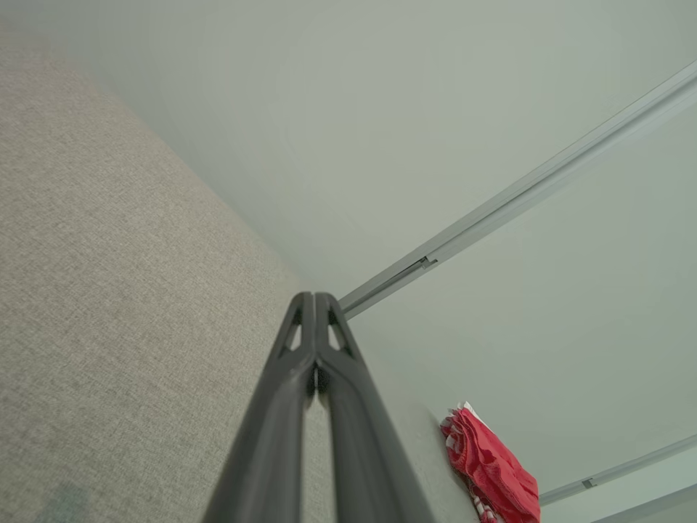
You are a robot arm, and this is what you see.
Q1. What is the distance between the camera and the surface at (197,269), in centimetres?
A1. About 28.4 centimetres.

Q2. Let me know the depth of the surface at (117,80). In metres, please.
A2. About 0.607 metres.

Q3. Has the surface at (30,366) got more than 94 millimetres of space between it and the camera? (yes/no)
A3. Yes.

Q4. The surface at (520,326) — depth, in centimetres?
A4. About 88.9 centimetres.

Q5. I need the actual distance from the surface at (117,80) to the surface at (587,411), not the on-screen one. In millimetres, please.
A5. About 1380 millimetres.

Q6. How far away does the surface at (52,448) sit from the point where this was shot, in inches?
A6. About 5.3 inches.

